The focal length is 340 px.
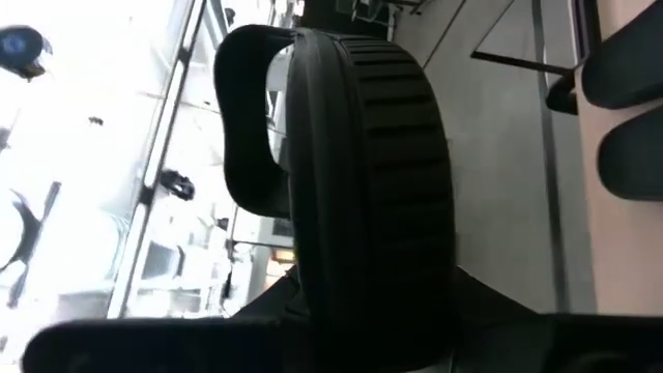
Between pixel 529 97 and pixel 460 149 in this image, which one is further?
pixel 460 149

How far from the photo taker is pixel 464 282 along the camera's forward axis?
71mm

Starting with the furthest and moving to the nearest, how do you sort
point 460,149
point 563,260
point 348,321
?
point 460,149 > point 563,260 > point 348,321

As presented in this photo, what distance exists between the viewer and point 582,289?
1430 millimetres

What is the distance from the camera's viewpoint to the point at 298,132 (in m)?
0.069

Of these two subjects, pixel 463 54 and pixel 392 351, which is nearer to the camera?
pixel 392 351

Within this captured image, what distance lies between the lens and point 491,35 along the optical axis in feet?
8.042

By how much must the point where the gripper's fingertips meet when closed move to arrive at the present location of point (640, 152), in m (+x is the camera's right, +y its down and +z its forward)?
(0.250, -0.050, 0.172)

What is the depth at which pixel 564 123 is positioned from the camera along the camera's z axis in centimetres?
165.5

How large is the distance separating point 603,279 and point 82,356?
43.3 centimetres

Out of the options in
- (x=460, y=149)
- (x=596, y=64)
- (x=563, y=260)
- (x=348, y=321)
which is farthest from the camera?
(x=460, y=149)

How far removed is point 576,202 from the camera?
60.11 inches

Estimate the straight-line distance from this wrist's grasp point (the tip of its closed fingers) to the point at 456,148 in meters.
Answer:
2.931

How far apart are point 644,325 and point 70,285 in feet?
10.154

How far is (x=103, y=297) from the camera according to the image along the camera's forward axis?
2.659 m

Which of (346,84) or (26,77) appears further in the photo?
(26,77)

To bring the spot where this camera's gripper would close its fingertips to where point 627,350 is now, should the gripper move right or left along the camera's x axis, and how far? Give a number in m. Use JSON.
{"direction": "right", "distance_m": 0.021}

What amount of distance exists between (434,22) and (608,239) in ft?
12.892

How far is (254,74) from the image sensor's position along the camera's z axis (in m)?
0.164

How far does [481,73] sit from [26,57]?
297.9 centimetres

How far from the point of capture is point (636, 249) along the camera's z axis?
30.9 cm

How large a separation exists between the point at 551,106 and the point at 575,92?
1.45 inches

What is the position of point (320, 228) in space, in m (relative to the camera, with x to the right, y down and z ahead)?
(-0.003, 0.007, 0.064)

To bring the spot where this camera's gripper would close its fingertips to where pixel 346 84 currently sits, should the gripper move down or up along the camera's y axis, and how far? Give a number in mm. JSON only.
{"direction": "up", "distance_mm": 42}

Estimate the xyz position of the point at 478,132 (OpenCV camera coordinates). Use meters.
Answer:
(1.075, -0.432, 2.504)

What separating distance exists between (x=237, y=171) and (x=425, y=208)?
0.449 ft

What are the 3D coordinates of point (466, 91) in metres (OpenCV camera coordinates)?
(1.089, -0.808, 2.755)
